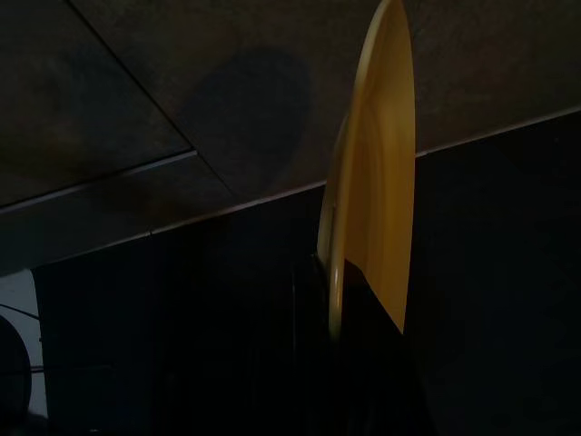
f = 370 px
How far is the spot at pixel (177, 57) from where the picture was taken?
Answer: ~26.6 cm
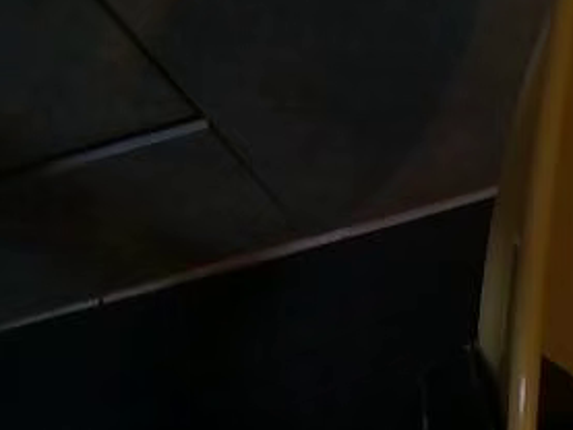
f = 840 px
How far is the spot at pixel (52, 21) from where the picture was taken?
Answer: ~32.8 cm
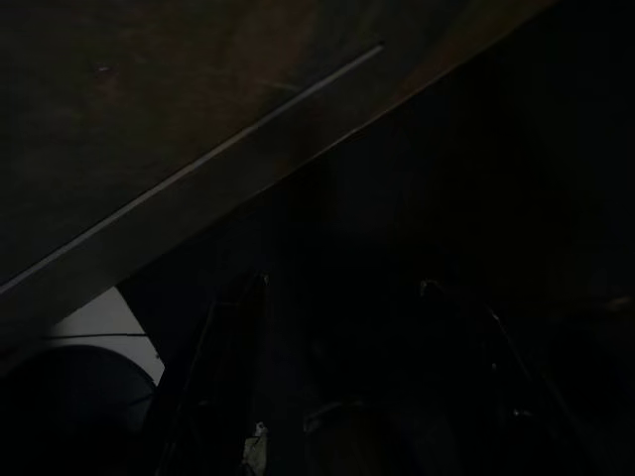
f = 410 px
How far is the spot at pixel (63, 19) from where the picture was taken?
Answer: ~15.2 cm
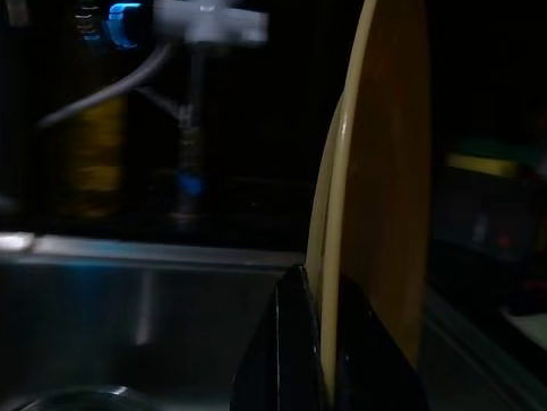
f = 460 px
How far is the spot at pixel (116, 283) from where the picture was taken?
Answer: ~50.7 cm
